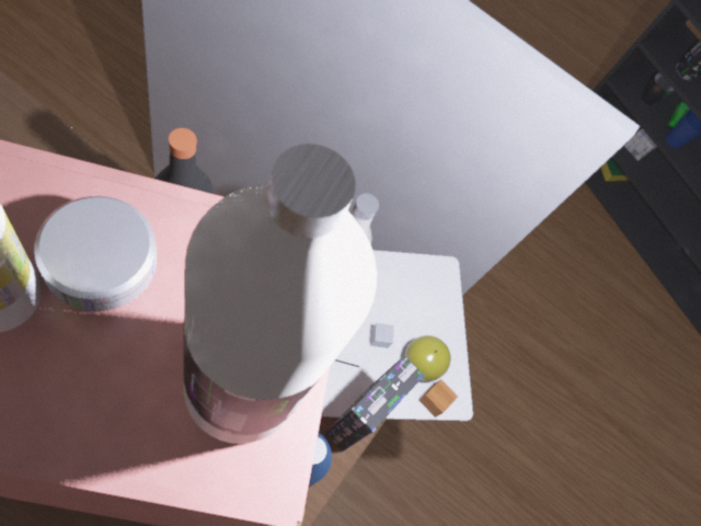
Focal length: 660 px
- point 386,240 depth beyond the cube seen at 438,398: 16.9 in
- distance camera to the can seen at 96,253: 19.2 in
- the block seen at 382,335 depth: 39.2 in
- far object point 303,229 vs point 349,45: Point 349,45
- the bottle seen at 273,294 z distance from camera: 10.3 in
